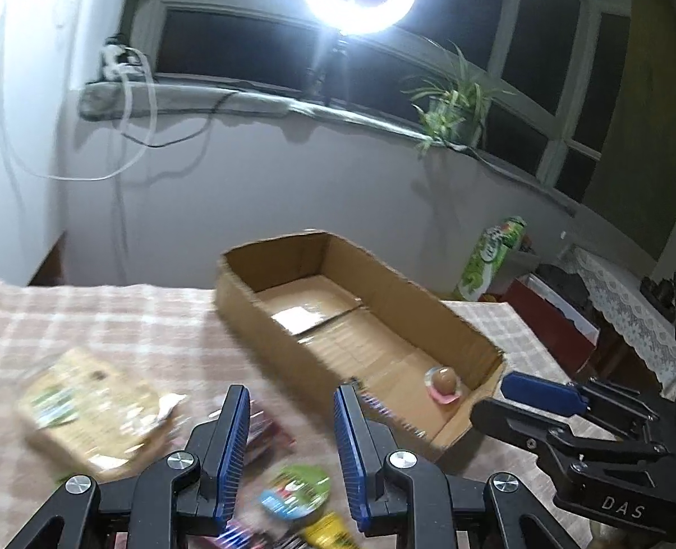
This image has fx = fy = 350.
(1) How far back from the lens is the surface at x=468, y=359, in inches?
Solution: 13.0 in
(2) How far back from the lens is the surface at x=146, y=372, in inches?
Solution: 9.3 in
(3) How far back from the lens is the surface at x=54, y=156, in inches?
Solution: 18.3 in
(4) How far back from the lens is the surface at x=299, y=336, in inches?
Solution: 12.8 in
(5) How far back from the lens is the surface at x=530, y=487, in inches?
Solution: 9.4 in
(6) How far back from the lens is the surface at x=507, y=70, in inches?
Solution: 57.4 in
